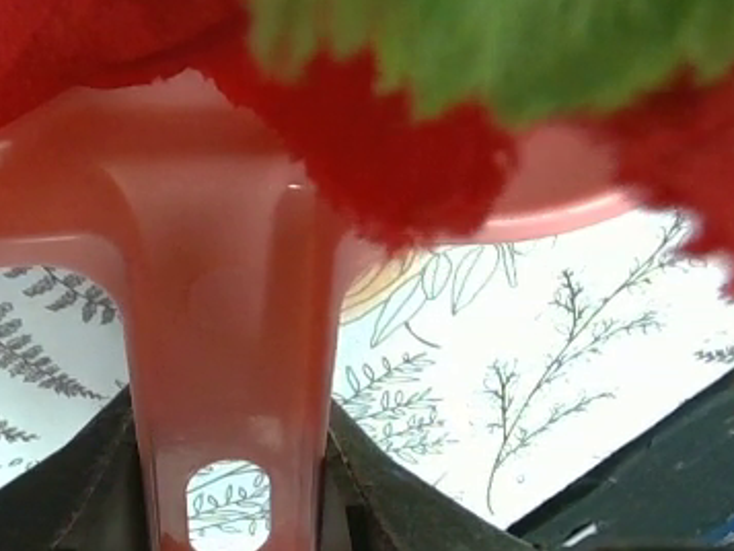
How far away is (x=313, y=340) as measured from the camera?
0.354 ft

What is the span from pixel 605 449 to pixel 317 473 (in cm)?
11.8

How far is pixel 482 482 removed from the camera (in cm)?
21.1

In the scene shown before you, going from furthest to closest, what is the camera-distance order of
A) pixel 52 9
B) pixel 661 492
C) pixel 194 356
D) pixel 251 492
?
pixel 661 492
pixel 251 492
pixel 194 356
pixel 52 9

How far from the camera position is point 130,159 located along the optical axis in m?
0.094

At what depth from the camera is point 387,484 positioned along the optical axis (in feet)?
0.319

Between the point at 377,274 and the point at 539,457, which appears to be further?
the point at 539,457

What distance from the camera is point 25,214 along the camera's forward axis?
0.299 feet

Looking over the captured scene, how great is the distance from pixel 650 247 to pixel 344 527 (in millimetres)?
101

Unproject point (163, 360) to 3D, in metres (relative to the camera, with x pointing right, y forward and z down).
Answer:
(-0.027, 0.105, 0.011)

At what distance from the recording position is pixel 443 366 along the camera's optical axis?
176mm

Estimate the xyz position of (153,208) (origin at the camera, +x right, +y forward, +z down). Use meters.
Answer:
(-0.026, 0.096, -0.008)

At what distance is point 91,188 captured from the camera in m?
0.094

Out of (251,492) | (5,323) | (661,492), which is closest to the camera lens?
(5,323)

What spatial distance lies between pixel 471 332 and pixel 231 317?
0.255ft

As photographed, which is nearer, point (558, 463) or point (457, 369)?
point (457, 369)

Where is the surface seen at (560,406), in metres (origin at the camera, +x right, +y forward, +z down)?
(0.045, 0.197, 0.031)

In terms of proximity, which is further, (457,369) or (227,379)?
(457,369)

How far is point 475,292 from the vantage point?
0.536 ft

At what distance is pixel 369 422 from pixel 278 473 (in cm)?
6.6

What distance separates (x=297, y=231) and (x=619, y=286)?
96 millimetres

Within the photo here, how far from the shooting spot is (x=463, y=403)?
18.6cm

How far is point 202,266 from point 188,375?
0.054ft
